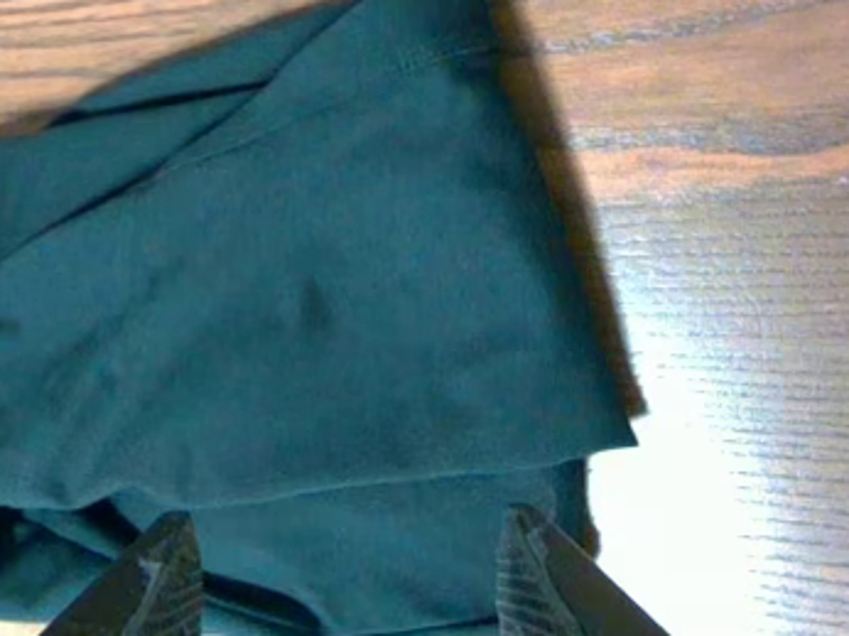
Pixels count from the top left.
how much left or right till im lined up with the trousers at (253, 308)
Roughly is fine. Reply in plain English. Probably 0.03 m left.
